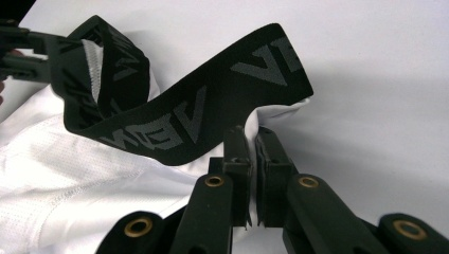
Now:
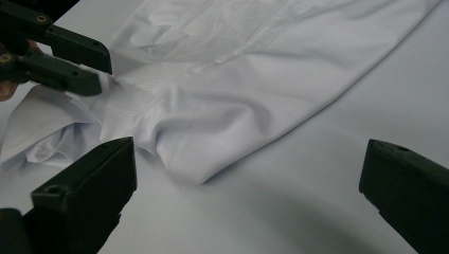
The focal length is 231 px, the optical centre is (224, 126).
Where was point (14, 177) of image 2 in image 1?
out of view
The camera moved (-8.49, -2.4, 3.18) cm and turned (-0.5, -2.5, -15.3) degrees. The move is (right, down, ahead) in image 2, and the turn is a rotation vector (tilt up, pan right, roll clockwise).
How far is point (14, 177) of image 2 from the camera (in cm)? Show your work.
In image 1: out of view, so can't triangulate
Depth ~ 23.9 cm
